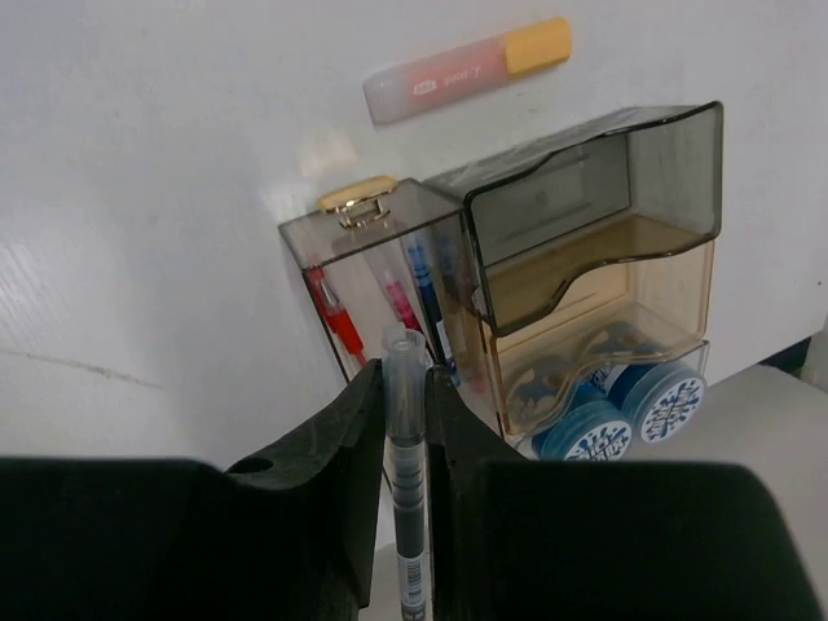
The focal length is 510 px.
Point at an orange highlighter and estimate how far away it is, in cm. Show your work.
Location: (404, 91)
Edges: (462, 47), (476, 92)
Size in the image = sqrt((476 - 462)^2 + (92 - 47)^2) = 47 px
Physical size: about 2.3 cm
Depth = focal length * physical size / size in the image = 510 * 2.3 / 47 = 25.0 cm
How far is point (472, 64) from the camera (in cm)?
25.8
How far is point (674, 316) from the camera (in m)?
0.362
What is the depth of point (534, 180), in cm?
31.5
